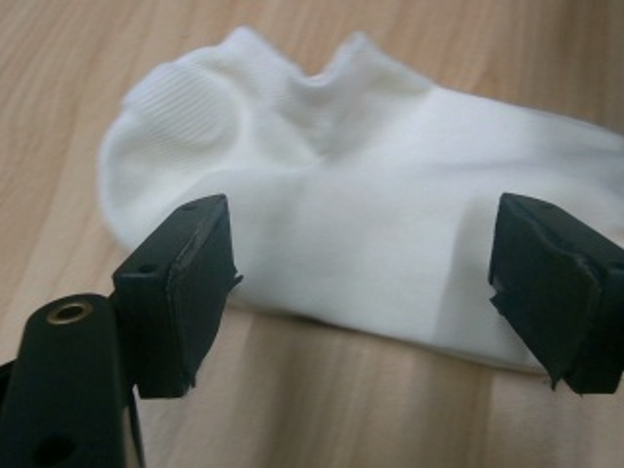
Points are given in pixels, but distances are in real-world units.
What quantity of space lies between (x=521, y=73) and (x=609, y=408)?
109 mm

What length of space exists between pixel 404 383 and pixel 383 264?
31 millimetres

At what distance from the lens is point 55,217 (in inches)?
5.29

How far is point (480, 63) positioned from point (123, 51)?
5.20 inches

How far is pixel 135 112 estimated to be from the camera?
11.5 cm

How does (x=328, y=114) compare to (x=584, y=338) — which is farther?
(x=328, y=114)

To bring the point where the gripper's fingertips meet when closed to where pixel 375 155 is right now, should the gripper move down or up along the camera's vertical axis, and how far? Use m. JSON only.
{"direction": "up", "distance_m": 0.024}

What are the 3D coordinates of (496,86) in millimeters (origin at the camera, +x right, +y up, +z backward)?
(64, 51, -142)

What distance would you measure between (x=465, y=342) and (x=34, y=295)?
11.9 centimetres

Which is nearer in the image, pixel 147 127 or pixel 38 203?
pixel 147 127

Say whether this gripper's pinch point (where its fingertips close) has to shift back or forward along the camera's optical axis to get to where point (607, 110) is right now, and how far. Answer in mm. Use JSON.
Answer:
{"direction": "forward", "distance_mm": 24}

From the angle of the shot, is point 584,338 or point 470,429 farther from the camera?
point 470,429

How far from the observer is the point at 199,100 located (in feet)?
0.37

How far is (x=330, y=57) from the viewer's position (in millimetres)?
154

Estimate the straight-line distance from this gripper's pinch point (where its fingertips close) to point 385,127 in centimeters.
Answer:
3.4

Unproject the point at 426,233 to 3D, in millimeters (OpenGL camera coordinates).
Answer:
(29, 0, -104)

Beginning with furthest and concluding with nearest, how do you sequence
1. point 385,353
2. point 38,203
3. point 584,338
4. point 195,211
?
point 38,203 > point 385,353 > point 195,211 > point 584,338

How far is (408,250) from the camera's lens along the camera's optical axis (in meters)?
0.10

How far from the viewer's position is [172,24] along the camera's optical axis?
0.549 ft

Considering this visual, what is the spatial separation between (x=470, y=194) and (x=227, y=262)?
0.208 feet

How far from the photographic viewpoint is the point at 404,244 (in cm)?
10.3

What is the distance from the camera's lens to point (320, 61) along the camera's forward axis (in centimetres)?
15.3

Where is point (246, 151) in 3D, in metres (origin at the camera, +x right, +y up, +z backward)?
(-0.017, 0.022, -0.114)

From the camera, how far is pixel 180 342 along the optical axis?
69mm

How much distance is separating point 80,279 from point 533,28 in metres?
0.18

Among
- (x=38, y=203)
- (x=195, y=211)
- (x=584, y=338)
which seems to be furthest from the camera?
(x=38, y=203)

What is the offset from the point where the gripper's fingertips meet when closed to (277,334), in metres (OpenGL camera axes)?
(-0.025, -0.025, -0.003)
